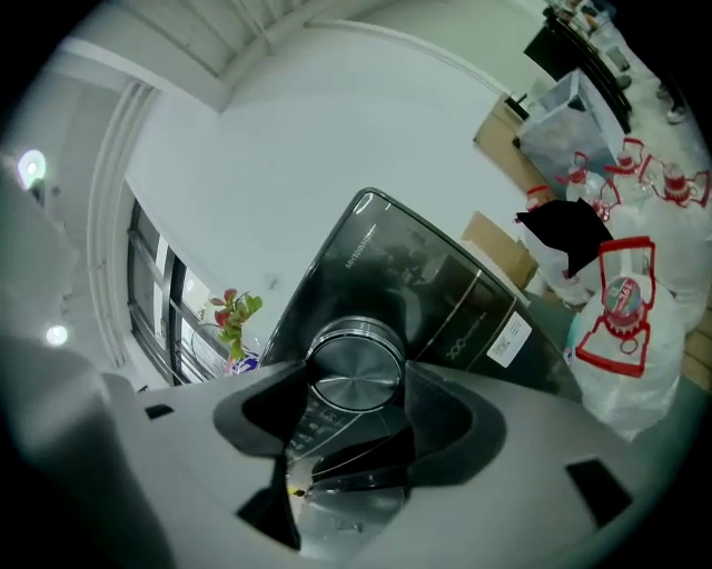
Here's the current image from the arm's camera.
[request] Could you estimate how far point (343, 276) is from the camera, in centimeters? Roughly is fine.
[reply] 11 centimeters.
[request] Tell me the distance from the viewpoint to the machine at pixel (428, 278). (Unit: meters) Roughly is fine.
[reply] 0.10 meters.
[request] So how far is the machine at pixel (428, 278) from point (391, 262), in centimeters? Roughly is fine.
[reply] 3 centimeters.
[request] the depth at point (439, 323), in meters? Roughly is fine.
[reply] 0.10 meters.
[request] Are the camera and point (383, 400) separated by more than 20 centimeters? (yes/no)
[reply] No.
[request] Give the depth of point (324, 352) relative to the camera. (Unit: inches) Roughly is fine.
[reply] 4 inches.
